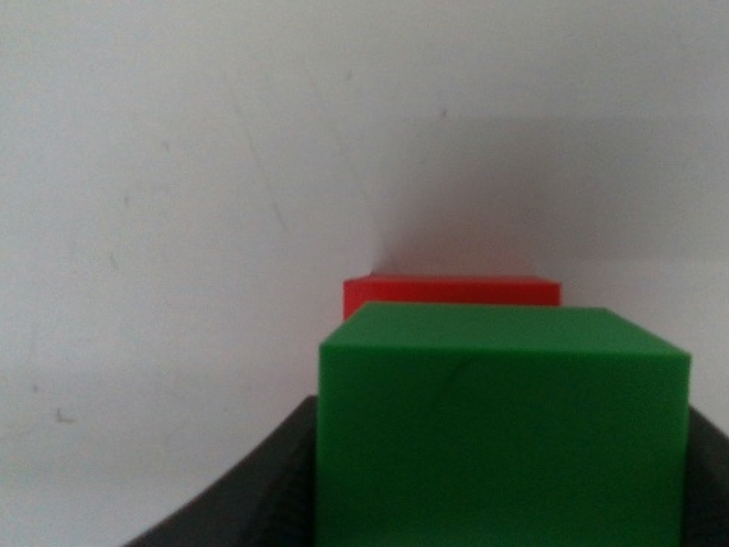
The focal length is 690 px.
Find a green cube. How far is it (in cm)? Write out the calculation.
Location: (503, 409)
Edge pixels: (318, 424), (685, 424)
Span in pixels = 685 - 318 = 367 px
Physical span ≈ 5.4 cm
Distance from the camera = focal length · physical span / span in pixels = 690 · 5.4 / 367 = 10.2 cm
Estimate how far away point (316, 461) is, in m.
0.101
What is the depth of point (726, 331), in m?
0.206
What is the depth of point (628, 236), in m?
0.204
